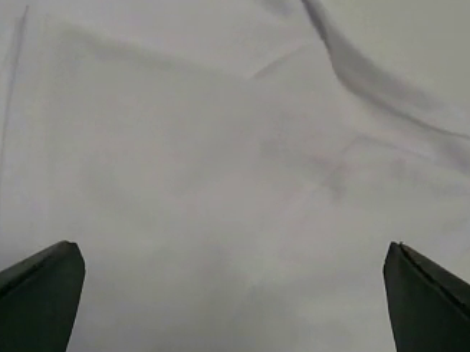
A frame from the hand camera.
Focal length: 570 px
To line up with the white cloth located at (130, 92), the gripper must shift left.
To be level with the white cloth located at (130, 92), the gripper must still advance 3.7 inches.
